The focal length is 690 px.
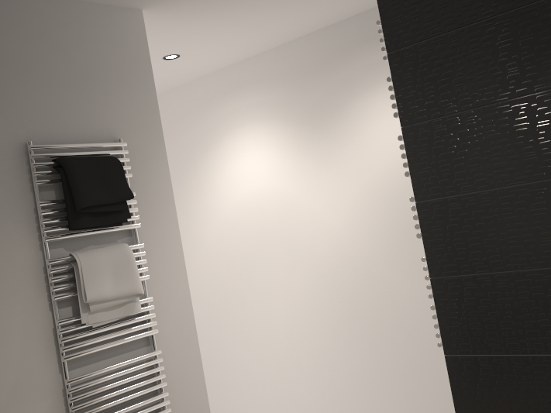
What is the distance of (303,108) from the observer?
4.29 m

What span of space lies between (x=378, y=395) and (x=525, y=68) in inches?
97.6

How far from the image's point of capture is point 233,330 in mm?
4866

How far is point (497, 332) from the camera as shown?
93.9 inches

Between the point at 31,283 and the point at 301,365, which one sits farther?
the point at 301,365

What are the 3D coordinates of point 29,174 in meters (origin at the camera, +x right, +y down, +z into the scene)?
(-0.96, -0.12, 2.65)

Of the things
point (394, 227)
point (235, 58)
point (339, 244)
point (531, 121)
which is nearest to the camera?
point (531, 121)

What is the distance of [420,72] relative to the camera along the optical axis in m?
2.47

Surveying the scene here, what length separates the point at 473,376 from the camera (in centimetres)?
245

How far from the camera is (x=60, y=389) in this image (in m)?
2.63

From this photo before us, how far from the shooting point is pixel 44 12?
111 inches

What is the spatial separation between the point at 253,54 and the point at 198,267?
5.28 feet

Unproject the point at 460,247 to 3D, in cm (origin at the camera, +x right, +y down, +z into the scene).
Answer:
(65, 14, 244)

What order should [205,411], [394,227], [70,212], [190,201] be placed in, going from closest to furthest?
1. [70,212]
2. [205,411]
3. [394,227]
4. [190,201]

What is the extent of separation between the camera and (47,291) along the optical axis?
8.66 feet

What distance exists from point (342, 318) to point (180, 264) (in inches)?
56.5

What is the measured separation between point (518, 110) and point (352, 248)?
6.60ft

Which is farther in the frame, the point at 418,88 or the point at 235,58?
the point at 235,58

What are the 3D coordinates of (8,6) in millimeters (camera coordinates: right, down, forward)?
(-1069, -799, 2682)

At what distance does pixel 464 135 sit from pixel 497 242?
38 centimetres

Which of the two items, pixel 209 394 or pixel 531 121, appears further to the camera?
pixel 209 394

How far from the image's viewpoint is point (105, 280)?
2.73 m

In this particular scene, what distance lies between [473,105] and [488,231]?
16.9 inches
